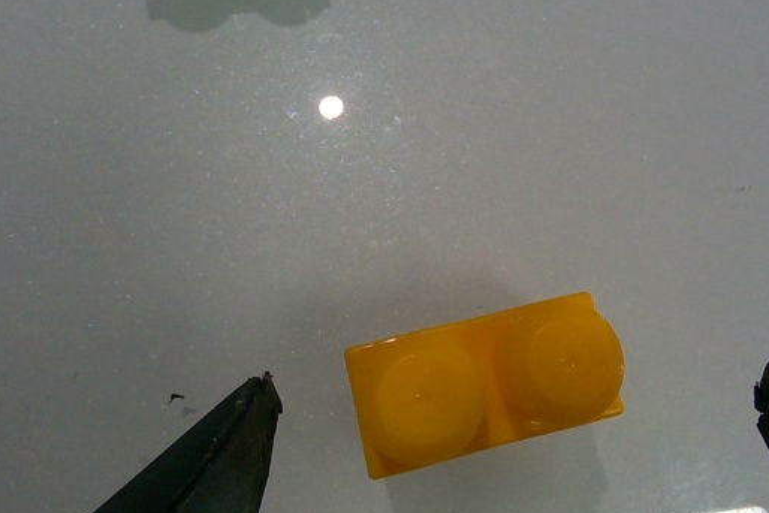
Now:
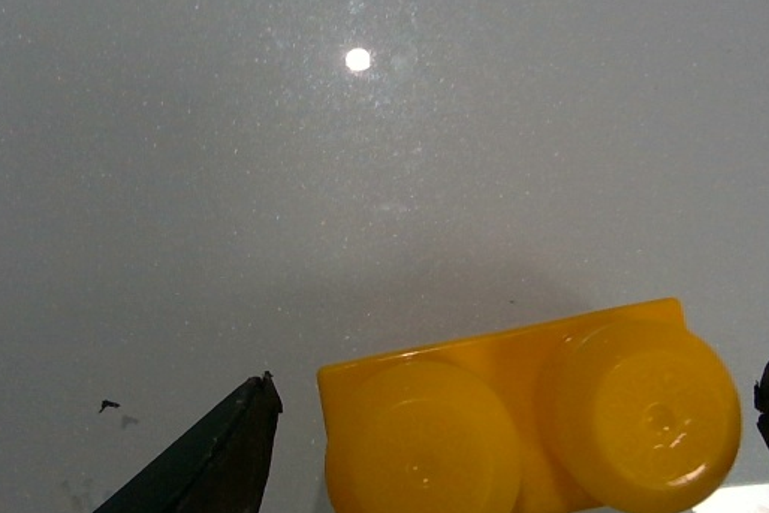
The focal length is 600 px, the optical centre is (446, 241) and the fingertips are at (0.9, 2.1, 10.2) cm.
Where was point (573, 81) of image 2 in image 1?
[519, 141]
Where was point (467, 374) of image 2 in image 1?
[447, 344]
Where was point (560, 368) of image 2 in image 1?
[509, 339]
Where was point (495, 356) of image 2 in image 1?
[466, 334]
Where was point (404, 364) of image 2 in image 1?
[406, 337]
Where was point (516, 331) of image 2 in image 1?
[479, 318]
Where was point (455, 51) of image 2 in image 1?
[429, 121]
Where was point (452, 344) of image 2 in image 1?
[436, 329]
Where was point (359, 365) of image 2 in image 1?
[373, 345]
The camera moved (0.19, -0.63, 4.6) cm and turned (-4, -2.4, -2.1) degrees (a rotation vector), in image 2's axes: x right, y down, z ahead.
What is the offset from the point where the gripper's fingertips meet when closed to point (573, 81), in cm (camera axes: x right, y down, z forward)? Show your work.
Match in image 1: (519, 141)
Lens distortion: small
With the camera's turn undone = (519, 141) rotated by (4, 2.4, 2.1) degrees = (550, 100)
Disparity in x = 550 - 573 = -23 px
Pixels from centre = 550 - 446 = 104 px
Depth = (focal length * move right - pixels from centre * move ahead) / disparity = (600 * 0.19 - 104 * 4.6) / (-23) = (114 - 478.4) / (-23) = -364.4 / (-23) = 15.8 cm
Right of the camera = (x - centre x) * depth / focal length = (573 - 446) * 15.8 / 600 = 3.3 cm
Down from the camera = (y - centre y) * depth / focal length = (81 - 241) * 15.8 / 600 = -4.2 cm
Offset = (right, down, depth) - fingertips = (3.3, -4.2, 15.8) - (0.9, 2.1, 10.2) = (2.4, -6.3, 5.6) cm
Would closing now pinch that exact spot? no
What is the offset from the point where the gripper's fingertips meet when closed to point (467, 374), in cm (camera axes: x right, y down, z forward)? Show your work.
Match in image 1: (447, 344)
Lens distortion: small
With the camera's turn undone = (447, 344) rotated by (4, 2.4, 2.1) degrees = (469, 302)
Disparity in y = 302 - 374 = -72 px
Pixels from centre = 302 - 241 = 61 px
Depth = (focal length * move down - pixels from centre * move ahead) / disparity = (600 * (-0.63) - 61 * 4.6) / (-72) = (-378 - 280.6) / (-72) = -658.6 / (-72) = 9.1 cm
Right of the camera = (x - centre x) * depth / focal length = (467 - 446) * 9.1 / 600 = 0.3 cm
Down from the camera = (y - centre y) * depth / focal length = (374 - 241) * 9.1 / 600 = 2.0 cm
Offset = (right, down, depth) - fingertips = (0.3, 2.0, 9.1) - (0.9, 2.1, 10.2) = (-0.6, -0.1, -1.1) cm
Would closing now pinch that exact spot? yes
